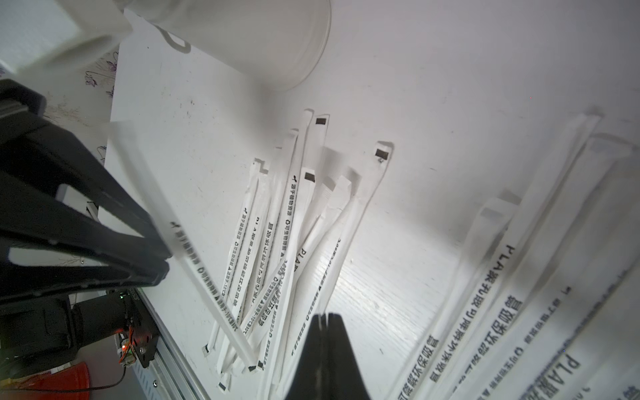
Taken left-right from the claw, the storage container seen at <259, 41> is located 1.7 inches to the left.
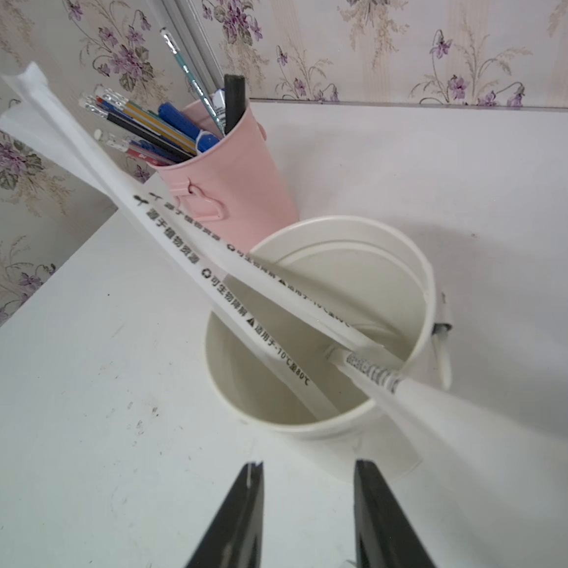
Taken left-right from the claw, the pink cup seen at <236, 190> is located 2.2 inches to the left.
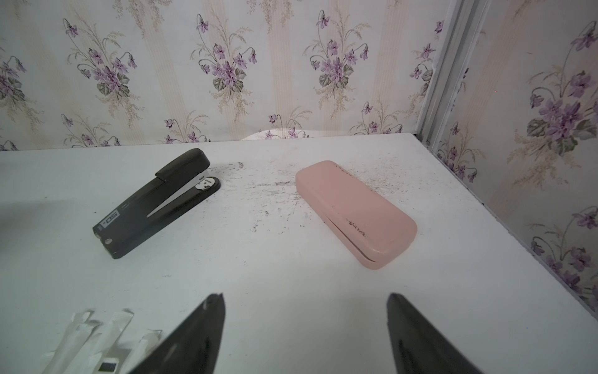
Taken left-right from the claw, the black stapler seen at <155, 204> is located 7.2 inches to the left.
